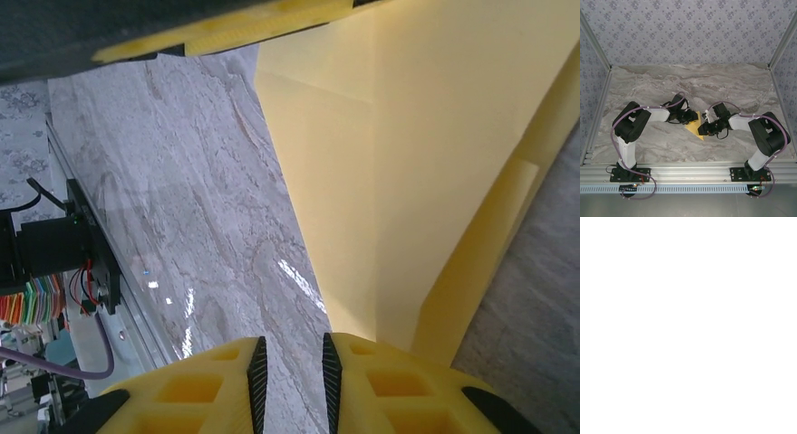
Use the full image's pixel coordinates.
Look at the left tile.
1. Operator question: is the paper located at (426, 163) on the right of the gripper?
yes
2. I'd like the distance from the camera to the paper located at (426, 163). Give it in inches.
3.2 inches
3. What vertical jog, in the gripper's own frame, puts the fingertips in line with the paper located at (426, 163) (inches)?
1.9 inches up
